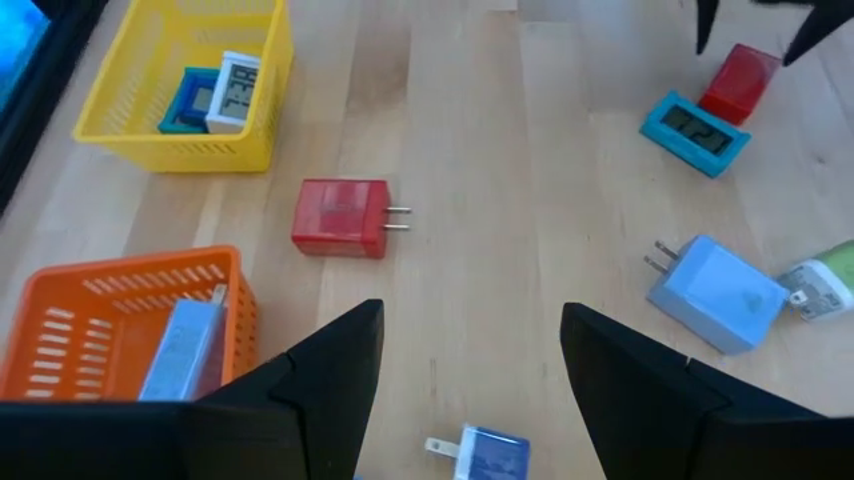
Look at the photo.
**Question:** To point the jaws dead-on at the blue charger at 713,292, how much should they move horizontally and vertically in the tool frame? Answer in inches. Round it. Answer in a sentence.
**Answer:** The in-plane displacement from the gripper axis to the blue charger at 713,292 amounts to 6 inches right and 2 inches down.

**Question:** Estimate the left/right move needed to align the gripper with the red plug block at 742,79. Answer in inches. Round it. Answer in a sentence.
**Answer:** Measured left/right from the fingertips, the red plug block at 742,79 sits 9 inches right.

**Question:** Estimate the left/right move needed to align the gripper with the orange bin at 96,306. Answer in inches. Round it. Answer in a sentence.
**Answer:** Measured left/right from the fingertips, the orange bin at 96,306 sits 8 inches left.

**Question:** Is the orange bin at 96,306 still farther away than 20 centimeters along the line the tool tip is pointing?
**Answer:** No

